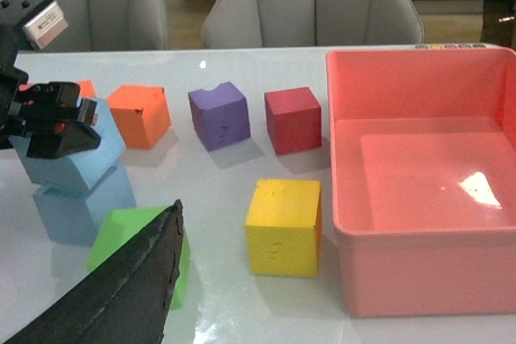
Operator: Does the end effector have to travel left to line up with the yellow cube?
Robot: Yep.
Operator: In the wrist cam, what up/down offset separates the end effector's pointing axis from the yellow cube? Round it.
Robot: Down: 20 centimeters.
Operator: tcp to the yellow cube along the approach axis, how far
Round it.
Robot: 22 centimeters.
